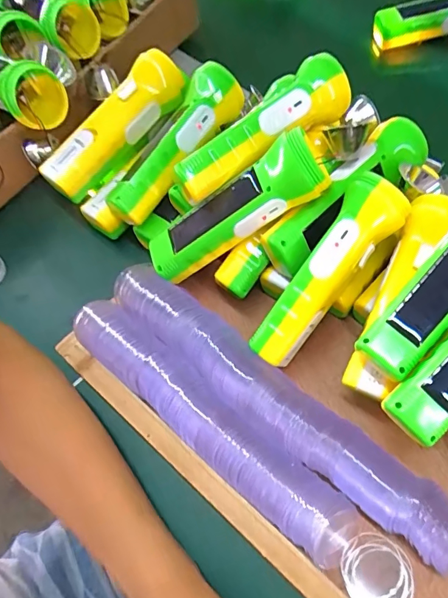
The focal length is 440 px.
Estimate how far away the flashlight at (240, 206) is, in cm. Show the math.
Edge pixels: (163, 277), (324, 147)
Physical span ≈ 17.1 cm
Span in pixels = √((324 - 163)² + (277 - 147)²) = 207 px
Depth = focal length · physical span / span in pixels = 440 · 17.1 / 207 = 36.3 cm
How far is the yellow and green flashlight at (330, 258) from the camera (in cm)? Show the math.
Edge pixels: (390, 182), (269, 364)
Physical span ≈ 17.4 cm
Span in pixels = √((390 - 269)² + (364 - 182)²) = 219 px
Depth = focal length · physical span / span in pixels = 440 · 17.4 / 219 = 35.0 cm
